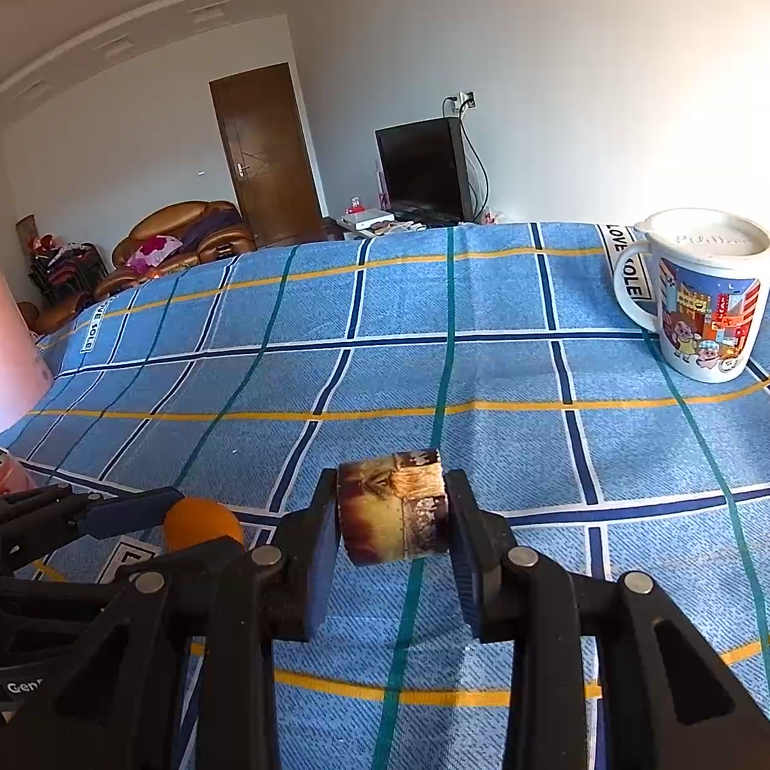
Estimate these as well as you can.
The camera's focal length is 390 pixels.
The brown cylinder @ [392, 502] is roughly 0.030 meters across.
As for the brown cylinder @ [392, 502] and the mug @ [705, 296], the farther away is the mug.
